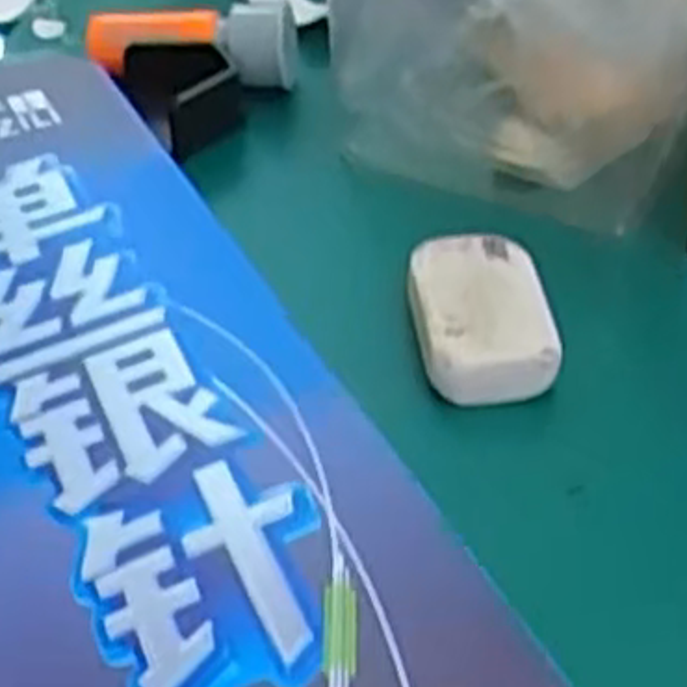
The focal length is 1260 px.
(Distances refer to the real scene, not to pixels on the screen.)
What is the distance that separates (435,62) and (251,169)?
73 millimetres

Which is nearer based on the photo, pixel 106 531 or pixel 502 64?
pixel 106 531

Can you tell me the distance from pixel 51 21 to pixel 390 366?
0.208 metres

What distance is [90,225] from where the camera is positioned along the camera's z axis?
0.964 ft

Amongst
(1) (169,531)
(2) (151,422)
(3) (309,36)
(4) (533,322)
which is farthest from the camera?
(3) (309,36)

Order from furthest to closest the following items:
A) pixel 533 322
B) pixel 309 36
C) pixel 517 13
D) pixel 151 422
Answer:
pixel 309 36 > pixel 517 13 > pixel 533 322 > pixel 151 422

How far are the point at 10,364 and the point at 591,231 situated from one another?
15.5cm

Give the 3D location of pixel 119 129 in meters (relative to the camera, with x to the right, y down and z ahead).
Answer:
(-0.056, -0.054, 0.326)

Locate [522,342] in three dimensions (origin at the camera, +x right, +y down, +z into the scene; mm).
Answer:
(39, 0, 275)

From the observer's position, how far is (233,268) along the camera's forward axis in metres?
0.280

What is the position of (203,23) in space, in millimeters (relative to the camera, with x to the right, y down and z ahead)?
(-41, -94, 385)

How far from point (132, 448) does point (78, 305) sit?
46mm

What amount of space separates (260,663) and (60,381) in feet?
0.266

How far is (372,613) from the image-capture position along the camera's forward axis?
0.206 metres

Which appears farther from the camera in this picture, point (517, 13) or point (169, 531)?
point (517, 13)

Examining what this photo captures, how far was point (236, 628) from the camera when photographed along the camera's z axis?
20.2 cm

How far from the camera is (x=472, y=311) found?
287 mm

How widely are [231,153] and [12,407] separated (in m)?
0.149

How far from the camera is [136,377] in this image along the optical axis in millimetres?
252

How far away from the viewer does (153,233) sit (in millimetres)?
292

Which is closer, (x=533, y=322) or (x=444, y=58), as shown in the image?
(x=533, y=322)

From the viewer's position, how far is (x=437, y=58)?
32.9 cm

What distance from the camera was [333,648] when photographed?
0.655 feet
